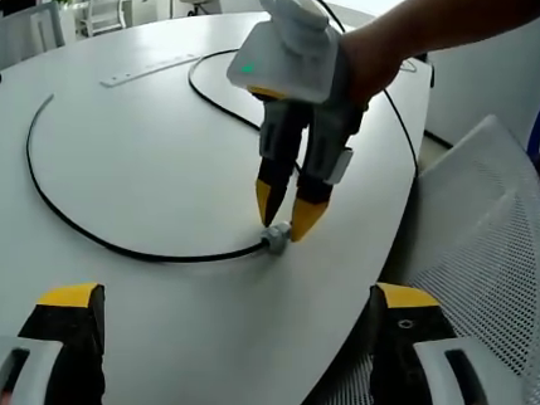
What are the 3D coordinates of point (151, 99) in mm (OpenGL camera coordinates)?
(-210, 182, -418)

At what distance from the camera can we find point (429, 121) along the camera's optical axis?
82.74 inches

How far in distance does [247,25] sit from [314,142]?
3.658ft

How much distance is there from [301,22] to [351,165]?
26.6 cm

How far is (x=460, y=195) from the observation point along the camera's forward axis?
281 millimetres

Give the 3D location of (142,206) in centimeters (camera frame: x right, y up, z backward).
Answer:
(-13.4, -0.7, -26.1)

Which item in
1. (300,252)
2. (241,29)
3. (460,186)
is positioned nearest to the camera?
(300,252)

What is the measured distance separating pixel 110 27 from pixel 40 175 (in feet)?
10.54

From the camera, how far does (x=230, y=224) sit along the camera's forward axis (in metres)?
0.27

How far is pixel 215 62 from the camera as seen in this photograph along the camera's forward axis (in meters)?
0.59

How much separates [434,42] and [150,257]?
0.32 metres

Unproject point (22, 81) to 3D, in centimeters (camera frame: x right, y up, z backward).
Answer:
(-67.4, 31.5, -43.2)

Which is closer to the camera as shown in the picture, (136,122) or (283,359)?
(283,359)

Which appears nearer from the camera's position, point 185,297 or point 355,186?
point 185,297

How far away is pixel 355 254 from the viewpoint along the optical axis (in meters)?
0.27

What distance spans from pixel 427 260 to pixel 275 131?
0.733 ft

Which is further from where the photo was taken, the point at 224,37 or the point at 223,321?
the point at 224,37

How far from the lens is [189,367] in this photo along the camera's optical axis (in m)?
0.17

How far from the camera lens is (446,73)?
1757mm

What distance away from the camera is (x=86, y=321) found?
7.0cm

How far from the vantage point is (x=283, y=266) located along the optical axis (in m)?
0.25

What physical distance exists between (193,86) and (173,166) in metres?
0.24

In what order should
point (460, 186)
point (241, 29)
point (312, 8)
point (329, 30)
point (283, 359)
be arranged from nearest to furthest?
1. point (312, 8)
2. point (329, 30)
3. point (283, 359)
4. point (460, 186)
5. point (241, 29)
